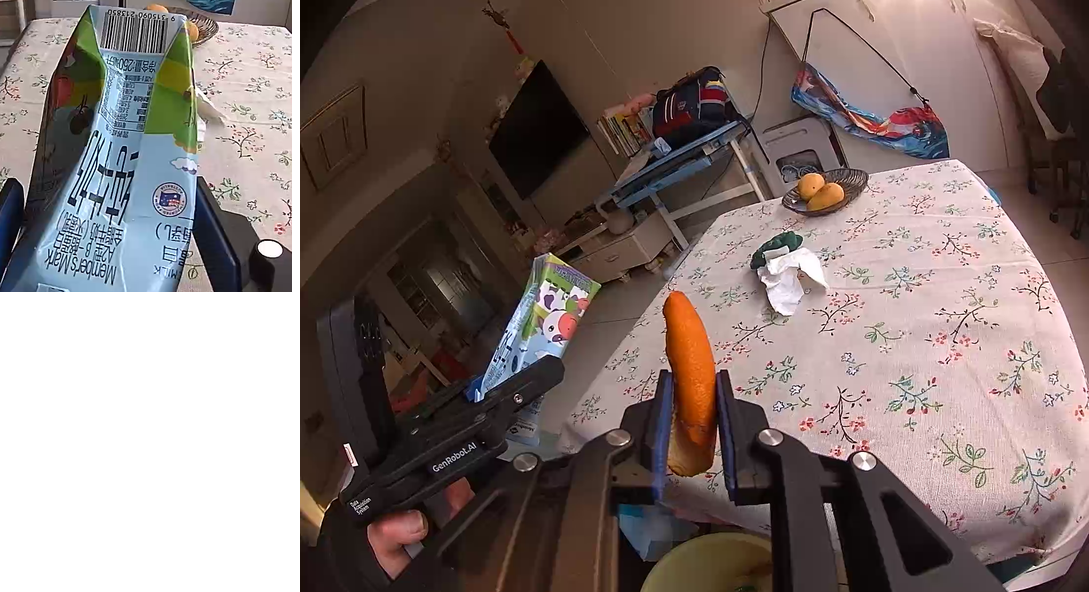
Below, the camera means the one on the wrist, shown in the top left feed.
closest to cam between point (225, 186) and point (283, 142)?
Pretty sure it's point (225, 186).

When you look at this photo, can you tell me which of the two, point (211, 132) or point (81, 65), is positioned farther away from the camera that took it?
It would be point (211, 132).

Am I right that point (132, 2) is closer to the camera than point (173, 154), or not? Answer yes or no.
no

